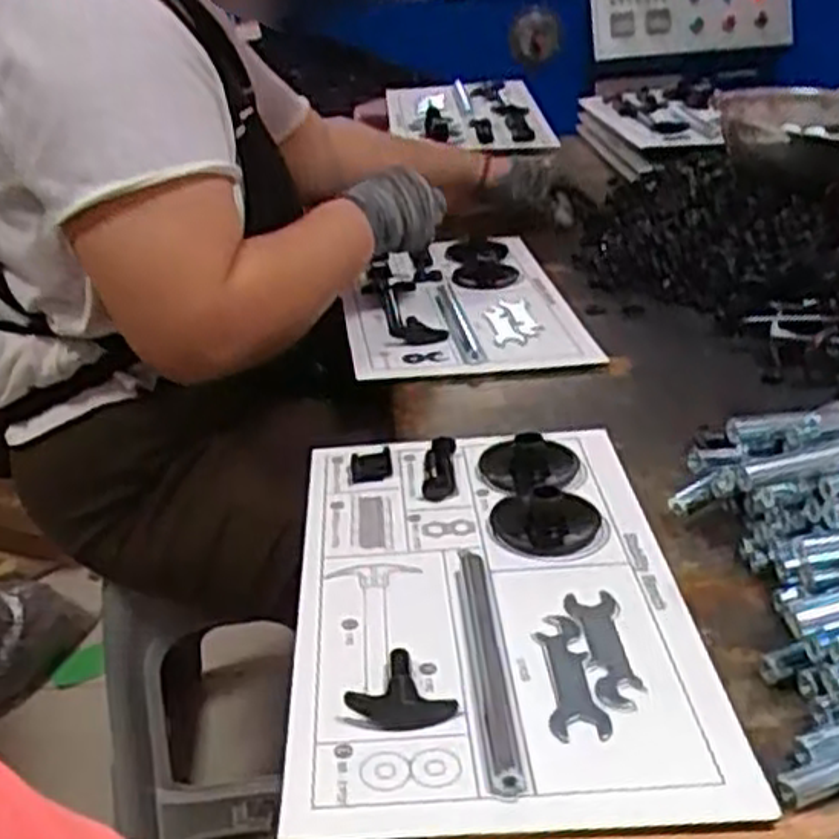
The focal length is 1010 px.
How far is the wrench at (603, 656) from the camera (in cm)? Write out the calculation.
Edge pixels: (573, 593), (616, 710)
Actual size across the line of sight ≈ 6.8 cm
Size in pixels = √((616 - 573)² + (710 - 593)²) = 125 px
Distance = focal length · actual size / size in pixels = 1010 · 6.8 / 125 = 54.9 cm
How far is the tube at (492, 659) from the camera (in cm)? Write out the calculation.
Edge pixels: (470, 551), (509, 798)
Actual size across the line of sight ≈ 13.5 cm
Size in pixels = √((509 - 470)² + (798 - 551)²) = 250 px
Distance = focal length · actual size / size in pixels = 1010 · 13.5 / 250 = 54.5 cm
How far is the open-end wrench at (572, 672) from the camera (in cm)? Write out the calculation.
Edge pixels: (544, 620), (569, 741)
Actual size across the line of sight ≈ 6.6 cm
Size in pixels = √((569 - 544)² + (741 - 620)²) = 124 px
Distance = focal length · actual size / size in pixels = 1010 · 6.6 / 124 = 53.8 cm
